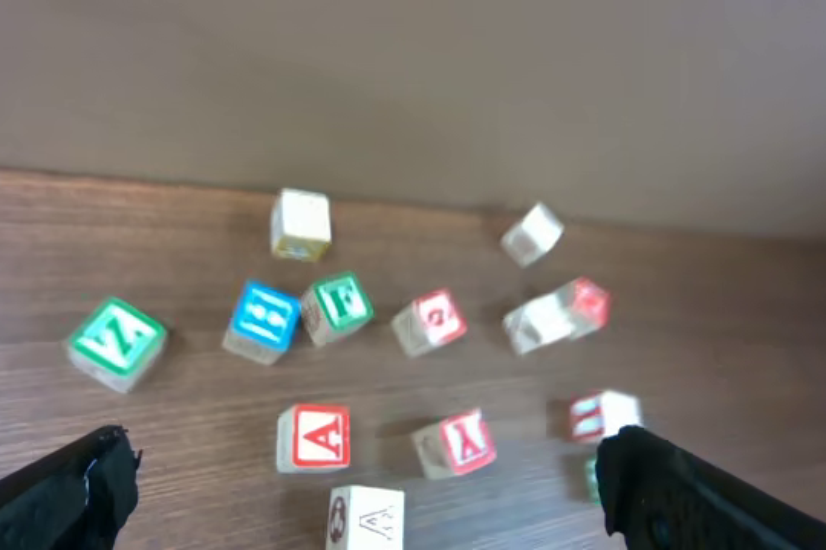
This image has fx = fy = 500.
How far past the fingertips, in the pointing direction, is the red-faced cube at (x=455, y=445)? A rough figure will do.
Around 0.14 metres.
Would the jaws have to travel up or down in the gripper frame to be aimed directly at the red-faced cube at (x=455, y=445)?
Down.
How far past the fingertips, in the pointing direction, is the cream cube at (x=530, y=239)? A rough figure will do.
Around 0.29 metres.
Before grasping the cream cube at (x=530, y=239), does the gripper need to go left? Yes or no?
No.
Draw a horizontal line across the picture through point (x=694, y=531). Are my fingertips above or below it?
Above.
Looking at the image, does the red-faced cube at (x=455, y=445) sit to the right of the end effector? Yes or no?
Yes.
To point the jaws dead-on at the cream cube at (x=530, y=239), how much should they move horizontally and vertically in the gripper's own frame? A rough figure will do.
0.12 metres to the right and 0.07 metres down.
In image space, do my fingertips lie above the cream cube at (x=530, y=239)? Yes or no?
No.
